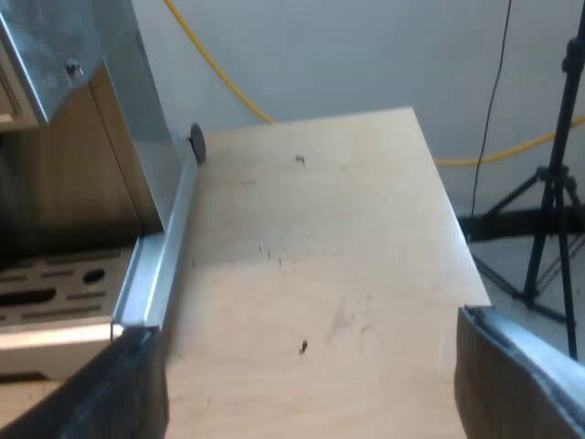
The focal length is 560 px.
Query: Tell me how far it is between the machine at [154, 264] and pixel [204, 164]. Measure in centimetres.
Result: 24.8 cm
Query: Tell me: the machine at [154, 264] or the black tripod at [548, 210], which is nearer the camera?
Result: the machine
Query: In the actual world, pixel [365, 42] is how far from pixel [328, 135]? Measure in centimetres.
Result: 46.9 cm
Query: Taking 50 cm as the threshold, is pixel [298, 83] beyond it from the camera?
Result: yes
